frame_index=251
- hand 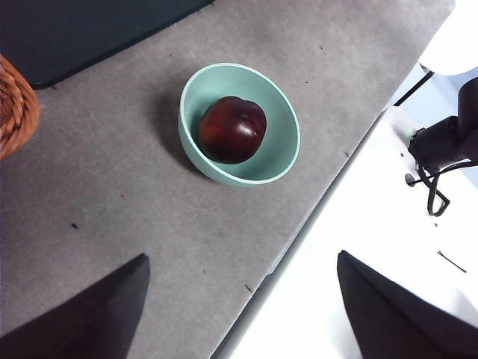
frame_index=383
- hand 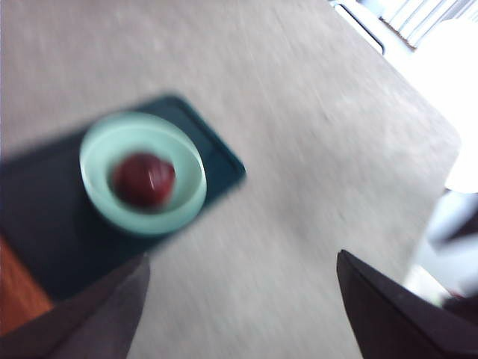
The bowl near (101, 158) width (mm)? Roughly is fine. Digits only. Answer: 126
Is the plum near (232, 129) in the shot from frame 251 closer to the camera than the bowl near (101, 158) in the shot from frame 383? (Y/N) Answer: Y
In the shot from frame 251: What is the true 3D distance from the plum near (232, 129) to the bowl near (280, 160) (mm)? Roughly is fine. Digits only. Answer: 61
